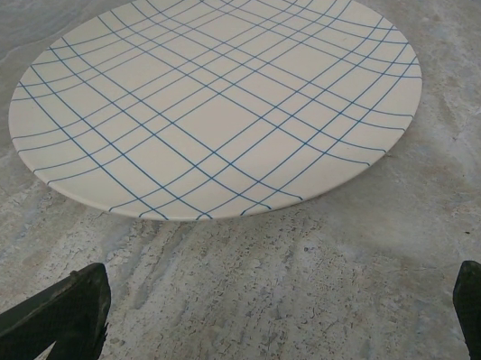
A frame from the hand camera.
What forward advance puts the fingertips level with the plate at (230, 98)? Report lengths in centimeters.
about 13.6cm
In the left-right direction, how far is the plate at (230, 98) from the fingers? Report lengths in centimeters.
3.1cm to the left
Up-down offset from the TCP line to the plate at (230, 98), per the wrist camera? Report lengths in centimeters.
0.9cm up
